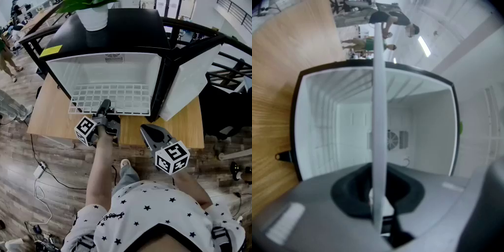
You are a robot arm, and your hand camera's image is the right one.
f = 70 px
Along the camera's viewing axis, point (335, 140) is 12 inches out.
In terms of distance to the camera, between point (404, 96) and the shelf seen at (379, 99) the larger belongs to point (404, 96).
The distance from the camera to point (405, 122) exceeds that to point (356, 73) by 8 inches.
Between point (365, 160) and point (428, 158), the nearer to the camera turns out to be point (428, 158).
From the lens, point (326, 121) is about 9 inches away.
